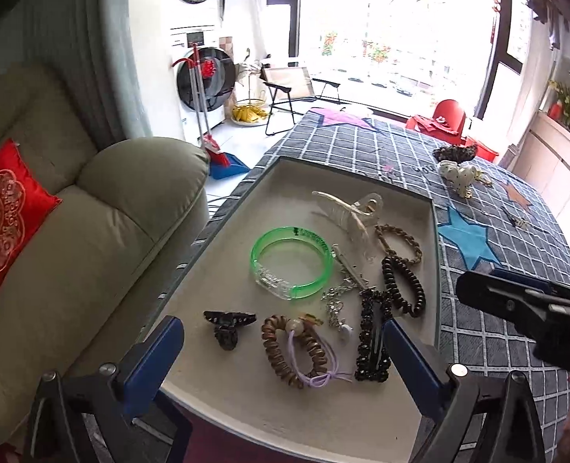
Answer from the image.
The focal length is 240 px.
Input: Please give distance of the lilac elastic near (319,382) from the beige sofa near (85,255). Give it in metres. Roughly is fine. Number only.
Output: 0.45
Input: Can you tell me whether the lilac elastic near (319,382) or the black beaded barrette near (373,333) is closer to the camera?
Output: lilac elastic
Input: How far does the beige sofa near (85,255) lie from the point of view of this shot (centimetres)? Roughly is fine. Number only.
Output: 34
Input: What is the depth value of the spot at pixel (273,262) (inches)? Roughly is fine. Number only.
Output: 9
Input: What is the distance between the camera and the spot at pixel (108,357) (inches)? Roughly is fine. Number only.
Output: 14
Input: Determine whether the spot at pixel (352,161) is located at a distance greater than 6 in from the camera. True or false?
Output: true
